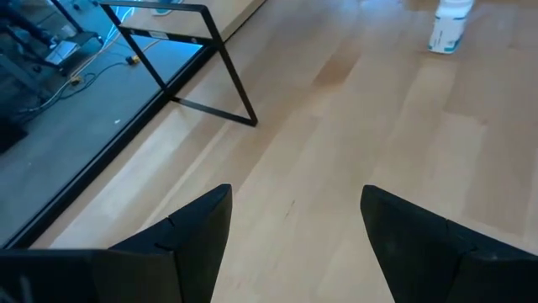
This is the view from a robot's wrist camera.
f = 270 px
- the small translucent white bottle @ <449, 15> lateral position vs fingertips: right: 22.4 centimetres
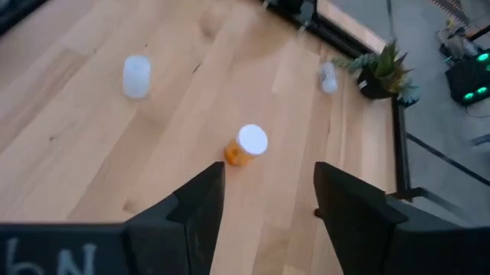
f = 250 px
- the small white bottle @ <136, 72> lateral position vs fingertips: left: 15.0 centimetres
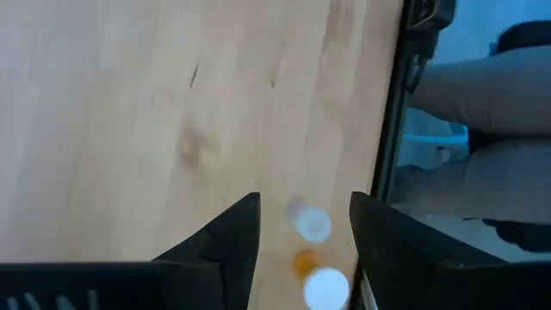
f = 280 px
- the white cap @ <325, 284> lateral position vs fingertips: right: 3.5 centimetres
